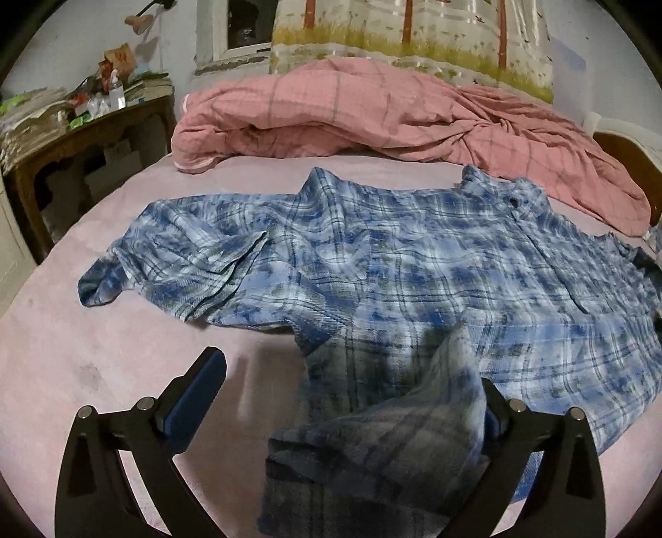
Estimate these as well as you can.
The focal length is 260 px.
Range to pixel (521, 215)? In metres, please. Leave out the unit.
0.315

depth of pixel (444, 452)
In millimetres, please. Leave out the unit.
65

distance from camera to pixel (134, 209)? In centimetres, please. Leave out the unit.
31.9

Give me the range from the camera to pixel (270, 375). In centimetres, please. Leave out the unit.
14.2

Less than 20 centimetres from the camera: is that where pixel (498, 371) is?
yes

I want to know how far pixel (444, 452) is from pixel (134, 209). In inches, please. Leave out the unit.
18.6

